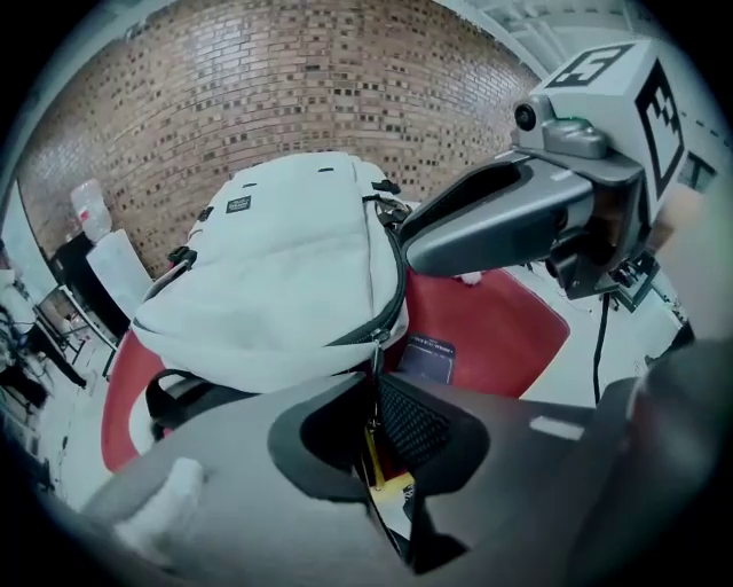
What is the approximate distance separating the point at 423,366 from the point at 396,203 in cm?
23.3

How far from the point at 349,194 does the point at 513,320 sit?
0.924 feet

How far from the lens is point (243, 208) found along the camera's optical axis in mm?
228

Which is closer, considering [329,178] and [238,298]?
[238,298]

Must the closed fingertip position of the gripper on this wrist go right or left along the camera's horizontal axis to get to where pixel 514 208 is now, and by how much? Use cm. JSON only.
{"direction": "right", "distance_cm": 5.6}

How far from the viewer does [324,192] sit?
237 mm

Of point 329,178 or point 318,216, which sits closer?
point 318,216

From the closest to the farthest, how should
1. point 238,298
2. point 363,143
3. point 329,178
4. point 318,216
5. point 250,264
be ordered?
point 238,298, point 250,264, point 318,216, point 329,178, point 363,143

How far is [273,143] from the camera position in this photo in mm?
845

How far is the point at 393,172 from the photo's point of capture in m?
1.255

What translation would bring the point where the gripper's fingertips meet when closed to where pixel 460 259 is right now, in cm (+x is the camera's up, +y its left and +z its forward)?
(6.9, -4.2, -2.2)

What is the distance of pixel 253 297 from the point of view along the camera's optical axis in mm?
155

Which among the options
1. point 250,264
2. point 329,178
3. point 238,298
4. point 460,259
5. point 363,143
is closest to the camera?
point 460,259

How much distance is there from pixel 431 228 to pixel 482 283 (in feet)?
0.591

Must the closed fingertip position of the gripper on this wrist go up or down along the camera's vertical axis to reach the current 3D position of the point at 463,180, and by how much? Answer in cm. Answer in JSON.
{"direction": "up", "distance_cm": 12.8}

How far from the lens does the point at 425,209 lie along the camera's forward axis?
109 millimetres

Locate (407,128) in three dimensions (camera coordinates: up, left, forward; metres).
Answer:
(1.237, -0.290, 1.041)

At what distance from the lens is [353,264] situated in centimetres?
17.4

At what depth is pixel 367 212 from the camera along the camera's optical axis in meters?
0.220

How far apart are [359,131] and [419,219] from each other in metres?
1.375

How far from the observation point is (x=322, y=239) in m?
0.187

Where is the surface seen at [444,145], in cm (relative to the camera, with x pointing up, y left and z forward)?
(127.2, -66.6, 119.9)

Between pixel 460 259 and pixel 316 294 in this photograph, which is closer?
pixel 460 259

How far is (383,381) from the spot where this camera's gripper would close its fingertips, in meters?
0.015

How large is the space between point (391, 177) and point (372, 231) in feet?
4.521

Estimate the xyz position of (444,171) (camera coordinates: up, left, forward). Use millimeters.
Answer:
(1104, -708, 1371)

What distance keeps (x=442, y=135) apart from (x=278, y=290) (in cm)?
179.6
